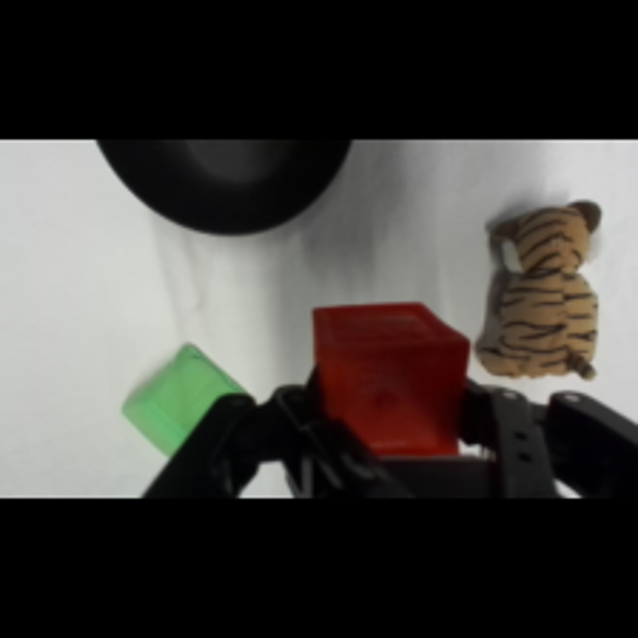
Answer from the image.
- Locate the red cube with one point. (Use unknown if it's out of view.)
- <388, 377>
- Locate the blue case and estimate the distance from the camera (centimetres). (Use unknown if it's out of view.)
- unknown
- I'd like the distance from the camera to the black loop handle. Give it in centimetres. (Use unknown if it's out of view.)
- unknown
